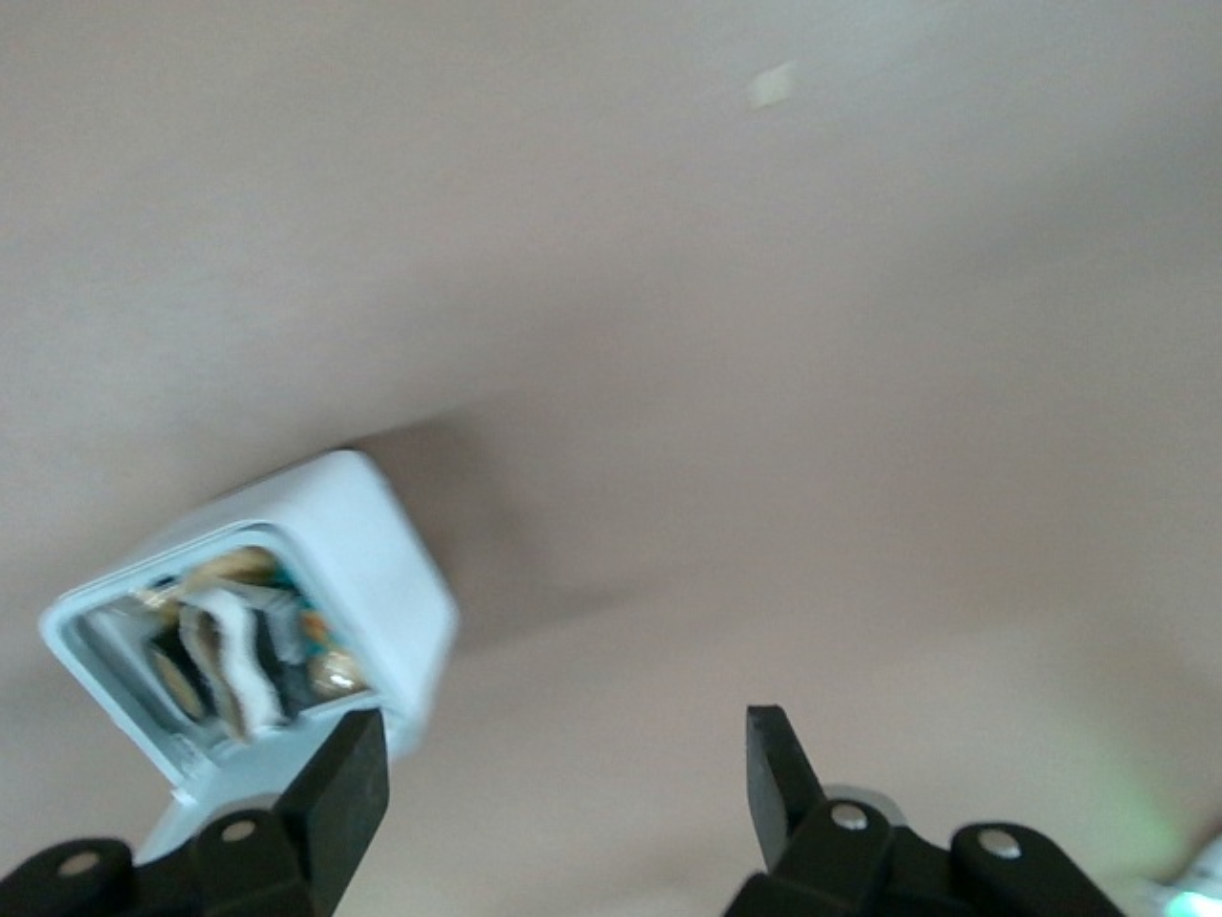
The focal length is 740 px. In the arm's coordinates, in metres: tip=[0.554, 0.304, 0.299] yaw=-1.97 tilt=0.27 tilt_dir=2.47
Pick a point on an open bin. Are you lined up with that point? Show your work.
Open bin: at (249, 631)
Going straight down, the gripper lands at: (629, 377)
Error right in the picture ≈ -0.192 m
Error up in the picture ≈ -0.104 m
Picture right, in the arm's axes = (cos(yaw), sin(yaw)) = (cos(-1.97), sin(-1.97)) = (-0.389, -0.921)
Picture up, in the arm's axes = (-sin(yaw), cos(yaw)) = (0.921, -0.389)
Move = error right × picture right + error up × picture up = -0.192 × (-0.389, -0.921) + (-0.104) × (0.921, -0.389) = (-0.021, 0.217) m
Goal = tip + move = (0.554, 0.304) + (-0.021, 0.217) = (0.533, 0.521) m
Distance to move = √((-0.021)² + 0.217²) = 0.218 m
Lined up (within 0.02 m)? 0.218 ≥ 0.02, so no
